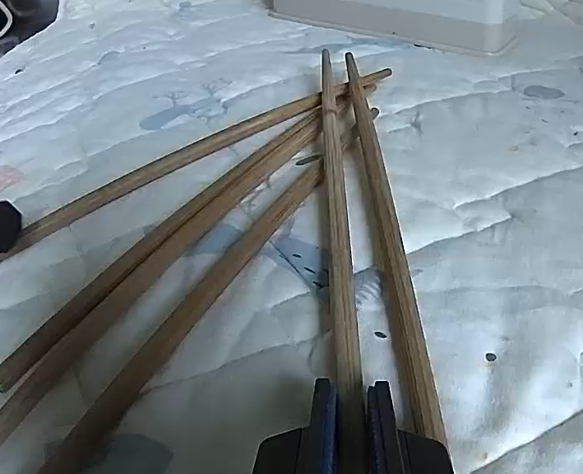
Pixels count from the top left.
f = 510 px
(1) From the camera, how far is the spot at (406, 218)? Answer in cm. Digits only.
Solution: 17.9
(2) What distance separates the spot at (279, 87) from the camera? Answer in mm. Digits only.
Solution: 276
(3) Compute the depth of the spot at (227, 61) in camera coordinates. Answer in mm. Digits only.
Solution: 316
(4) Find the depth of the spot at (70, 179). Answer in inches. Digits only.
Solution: 9.0
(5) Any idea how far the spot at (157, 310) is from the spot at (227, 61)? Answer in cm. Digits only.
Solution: 20.9
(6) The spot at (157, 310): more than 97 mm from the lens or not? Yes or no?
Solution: yes
